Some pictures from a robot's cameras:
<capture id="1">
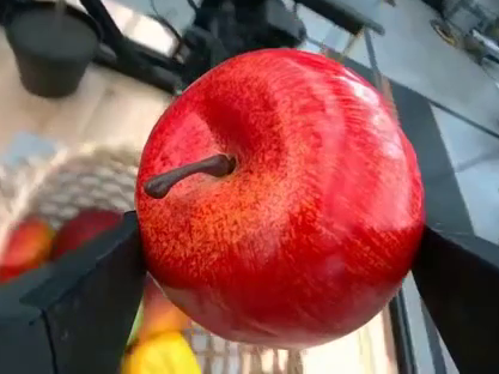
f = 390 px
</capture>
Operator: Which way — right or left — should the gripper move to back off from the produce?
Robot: right
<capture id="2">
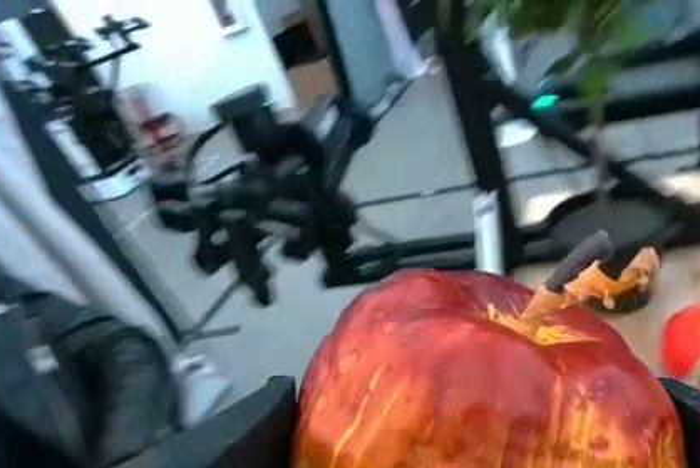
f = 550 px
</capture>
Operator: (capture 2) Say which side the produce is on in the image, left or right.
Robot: right
